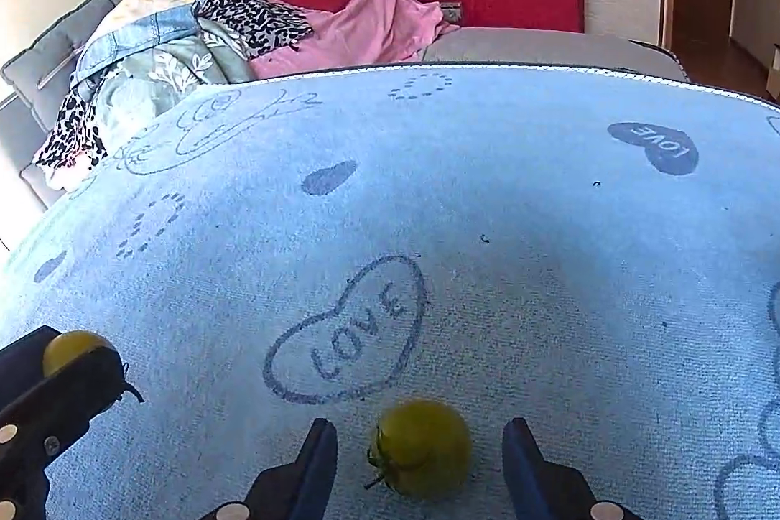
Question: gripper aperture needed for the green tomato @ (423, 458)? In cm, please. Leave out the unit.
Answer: 2.9

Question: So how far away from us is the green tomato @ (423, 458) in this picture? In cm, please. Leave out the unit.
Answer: 11.9

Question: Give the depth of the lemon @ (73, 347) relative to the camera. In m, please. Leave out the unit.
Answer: 0.109

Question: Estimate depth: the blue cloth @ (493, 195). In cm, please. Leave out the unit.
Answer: 22.5

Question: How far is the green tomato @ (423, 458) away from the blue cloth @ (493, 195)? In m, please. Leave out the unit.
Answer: 0.154

